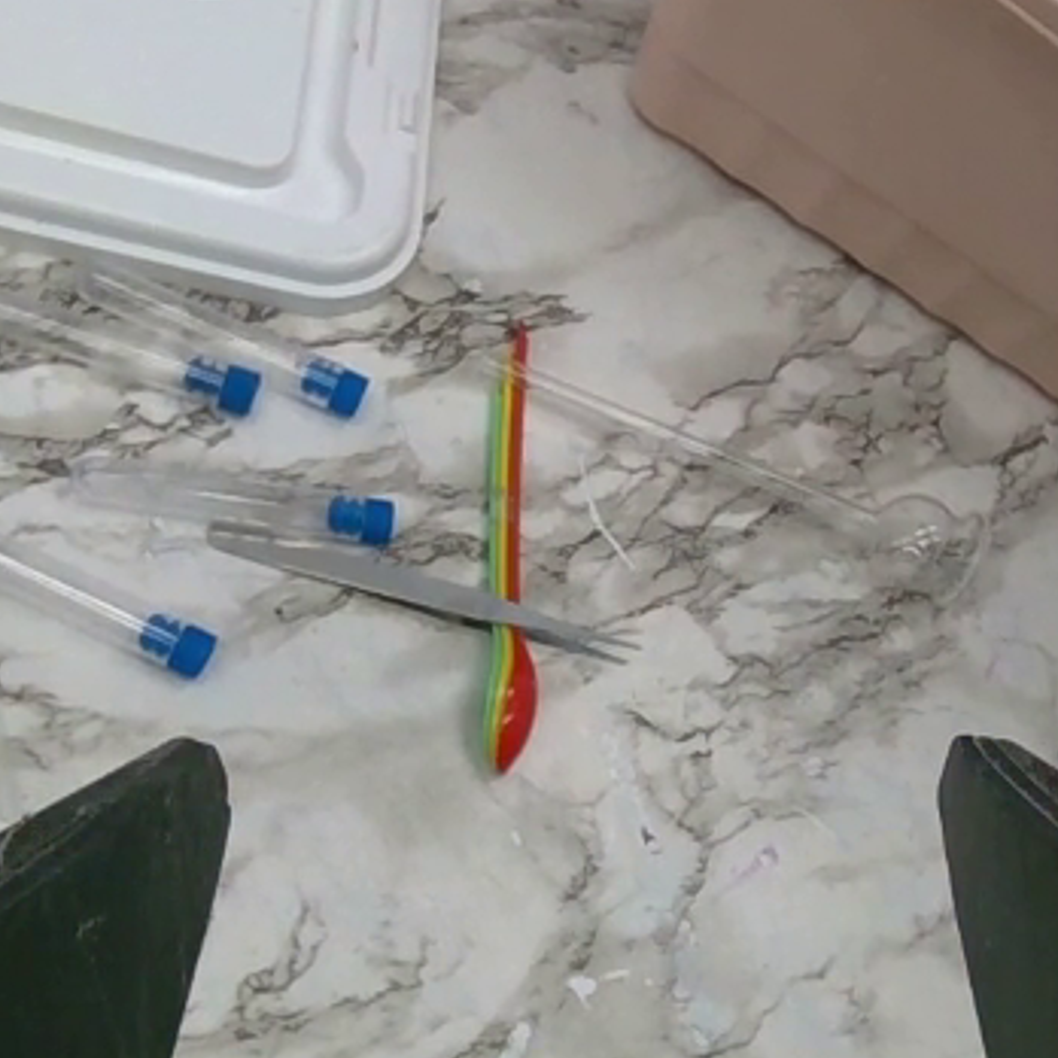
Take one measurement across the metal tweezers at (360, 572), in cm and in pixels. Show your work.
Actual size ≈ 12.4 cm
Opposite edges: (212, 530), (630, 650)
Size in the image = √((630 − 212)² + (650 − 530)²) = 435 px
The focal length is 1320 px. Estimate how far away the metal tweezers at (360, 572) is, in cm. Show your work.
Distance from the camera = focal length × actual size ÷ size in the image = 1320 × 12.4 ÷ 435 = 37.6 cm
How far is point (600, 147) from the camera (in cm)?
45.7
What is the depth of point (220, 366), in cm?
36.8
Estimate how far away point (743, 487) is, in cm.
43.3
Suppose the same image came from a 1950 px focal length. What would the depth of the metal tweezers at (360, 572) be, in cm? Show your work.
Distance from the camera = focal length × actual size ÷ size in the image = 1950 × 12.4 ÷ 435 = 55.6 cm
